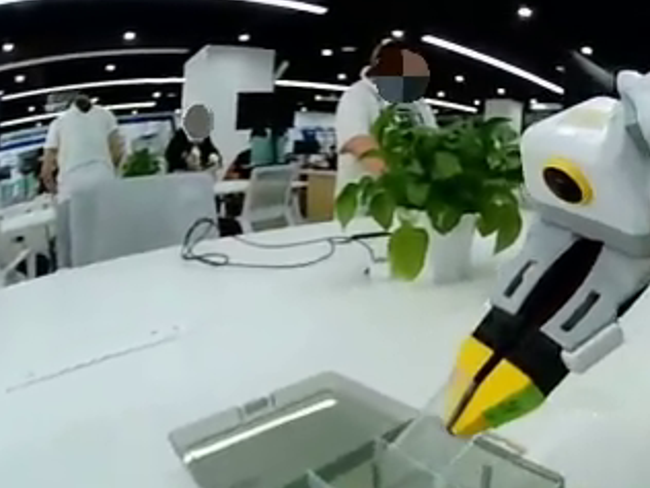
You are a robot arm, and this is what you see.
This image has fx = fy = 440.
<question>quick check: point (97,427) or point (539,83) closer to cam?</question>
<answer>point (97,427)</answer>
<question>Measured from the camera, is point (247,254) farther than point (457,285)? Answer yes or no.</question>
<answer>Yes</answer>
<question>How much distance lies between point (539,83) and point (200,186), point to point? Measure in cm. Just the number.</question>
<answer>553.0</answer>
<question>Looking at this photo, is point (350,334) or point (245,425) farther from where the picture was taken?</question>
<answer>point (350,334)</answer>
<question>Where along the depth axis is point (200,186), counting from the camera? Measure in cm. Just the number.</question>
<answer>127.7</answer>
